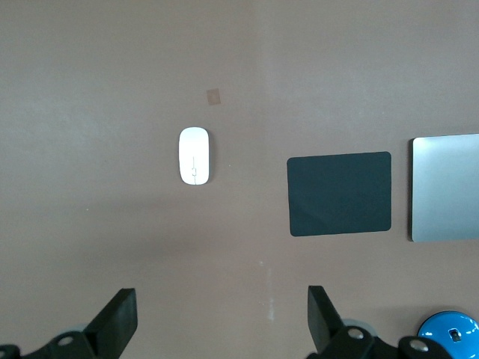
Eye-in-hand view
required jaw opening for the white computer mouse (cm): 6
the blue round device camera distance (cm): 60
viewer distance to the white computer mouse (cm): 57
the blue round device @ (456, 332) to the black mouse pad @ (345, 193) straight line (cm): 38
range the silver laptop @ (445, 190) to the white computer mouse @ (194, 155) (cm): 50
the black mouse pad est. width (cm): 20
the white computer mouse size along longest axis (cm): 11
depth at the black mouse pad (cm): 58
